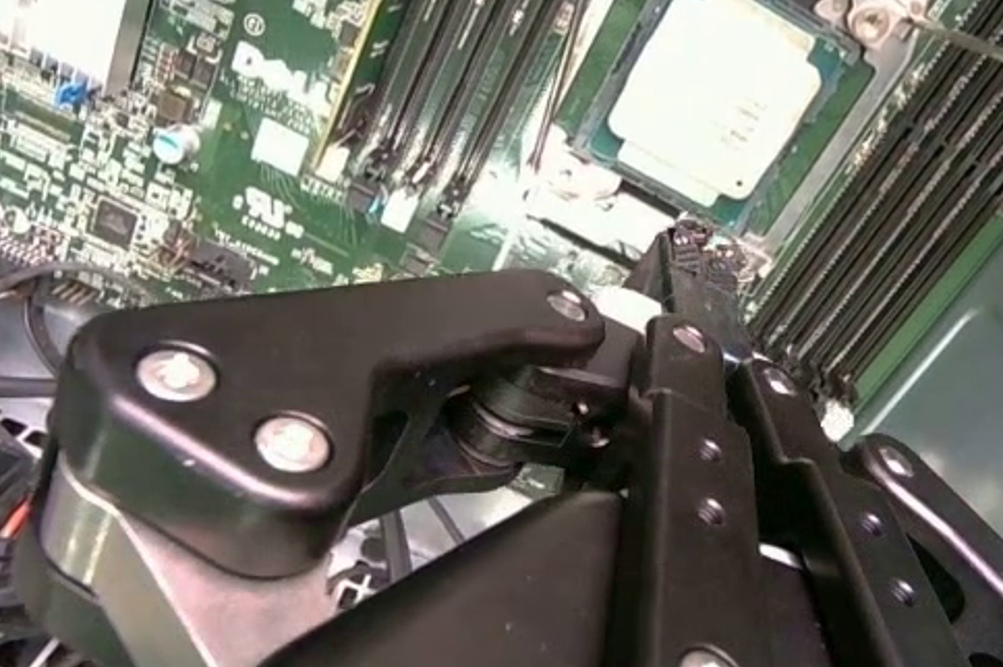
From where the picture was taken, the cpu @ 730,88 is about 20 cm away.
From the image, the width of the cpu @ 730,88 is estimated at 4 cm.
